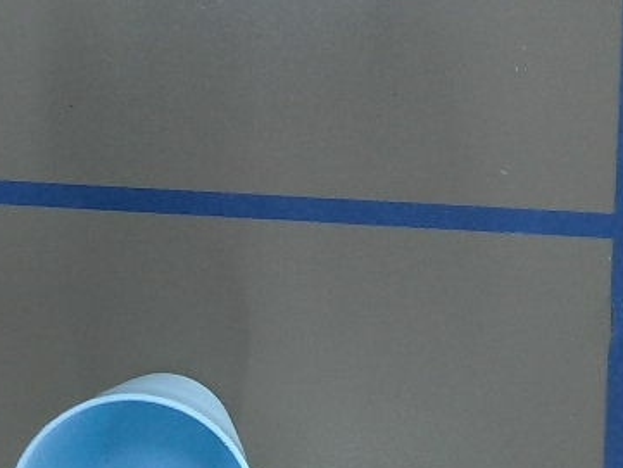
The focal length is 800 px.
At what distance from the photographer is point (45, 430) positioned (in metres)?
0.238

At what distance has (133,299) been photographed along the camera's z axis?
32.2 centimetres

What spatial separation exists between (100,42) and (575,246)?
8.25 inches

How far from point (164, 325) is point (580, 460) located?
0.573 feet

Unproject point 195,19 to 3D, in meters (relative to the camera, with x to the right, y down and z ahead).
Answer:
(-0.047, -0.088, 0.320)

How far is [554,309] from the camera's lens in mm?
334

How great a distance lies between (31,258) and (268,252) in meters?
0.097

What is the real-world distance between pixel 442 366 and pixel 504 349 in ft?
0.085

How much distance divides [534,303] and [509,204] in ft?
0.133

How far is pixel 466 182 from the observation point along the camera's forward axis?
13.00 inches

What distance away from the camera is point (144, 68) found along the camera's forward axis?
0.319 meters

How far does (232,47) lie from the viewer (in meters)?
0.321

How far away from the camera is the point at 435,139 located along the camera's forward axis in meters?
0.329

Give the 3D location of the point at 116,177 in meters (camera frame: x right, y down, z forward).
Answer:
(-0.080, -0.023, 0.319)

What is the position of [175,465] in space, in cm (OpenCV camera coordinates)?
(-5.5, 9.3, 32.2)

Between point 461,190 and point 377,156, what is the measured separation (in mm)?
37

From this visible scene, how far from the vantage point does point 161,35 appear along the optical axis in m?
0.319

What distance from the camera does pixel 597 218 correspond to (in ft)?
1.097
